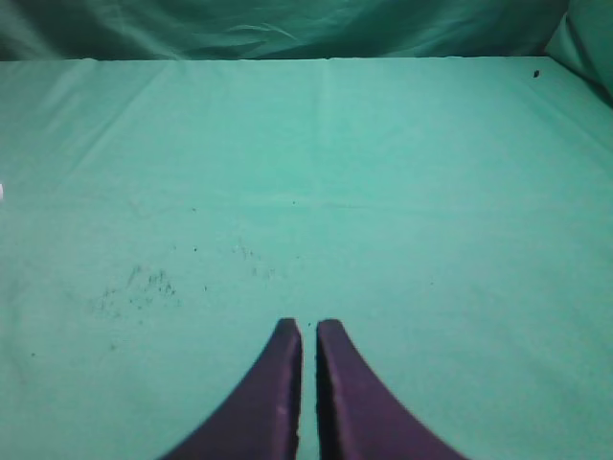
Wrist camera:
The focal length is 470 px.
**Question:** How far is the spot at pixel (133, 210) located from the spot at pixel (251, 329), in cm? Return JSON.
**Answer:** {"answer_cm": 17.6}

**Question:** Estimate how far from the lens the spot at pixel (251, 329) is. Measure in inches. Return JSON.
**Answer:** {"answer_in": 11.7}

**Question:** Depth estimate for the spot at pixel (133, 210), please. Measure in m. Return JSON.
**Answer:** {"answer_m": 0.407}

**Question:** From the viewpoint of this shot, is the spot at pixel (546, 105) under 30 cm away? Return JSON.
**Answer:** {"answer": false}

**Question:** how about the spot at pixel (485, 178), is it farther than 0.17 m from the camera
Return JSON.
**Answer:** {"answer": true}

